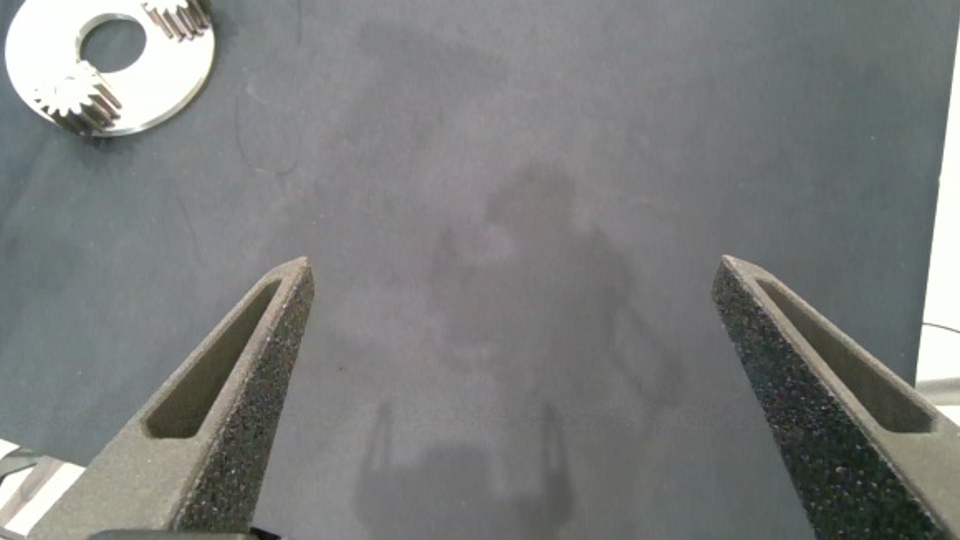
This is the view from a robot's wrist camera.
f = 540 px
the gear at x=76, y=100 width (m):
0.041
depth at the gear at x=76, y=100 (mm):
349
